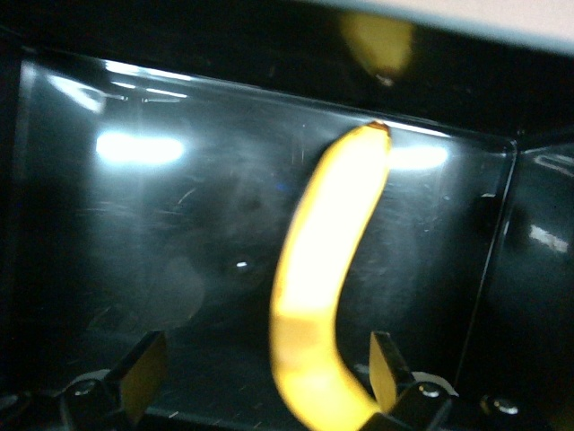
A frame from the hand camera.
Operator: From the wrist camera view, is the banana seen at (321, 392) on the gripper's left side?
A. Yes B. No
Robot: B.
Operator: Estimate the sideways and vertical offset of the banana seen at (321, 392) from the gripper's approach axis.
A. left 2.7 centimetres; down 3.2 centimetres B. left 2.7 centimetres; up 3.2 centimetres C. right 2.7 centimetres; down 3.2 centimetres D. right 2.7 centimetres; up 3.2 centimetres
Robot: C.
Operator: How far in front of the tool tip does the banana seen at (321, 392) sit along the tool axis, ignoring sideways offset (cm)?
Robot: 1.8 centimetres
